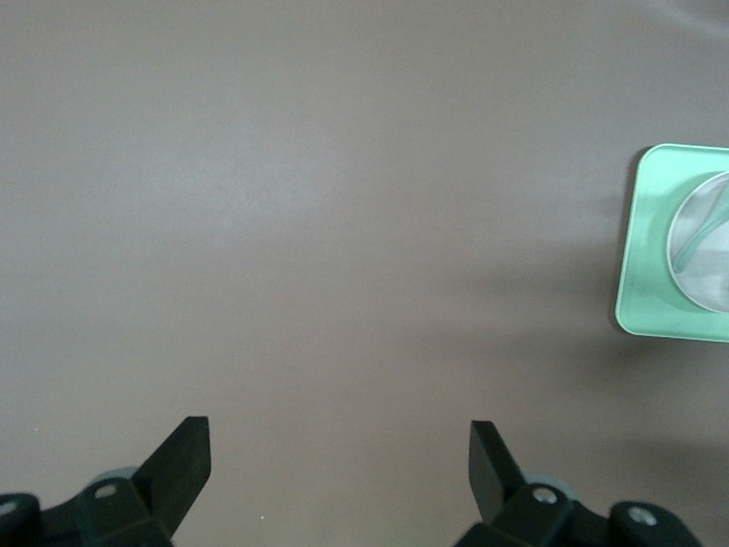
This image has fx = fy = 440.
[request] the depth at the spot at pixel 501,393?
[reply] 649 mm
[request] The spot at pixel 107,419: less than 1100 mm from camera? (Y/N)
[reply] Y
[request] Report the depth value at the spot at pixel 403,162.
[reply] 612 mm
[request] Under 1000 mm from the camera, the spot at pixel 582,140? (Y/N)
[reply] Y
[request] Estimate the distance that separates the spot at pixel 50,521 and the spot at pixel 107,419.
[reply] 672 mm
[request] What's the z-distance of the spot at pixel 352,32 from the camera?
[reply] 593 mm
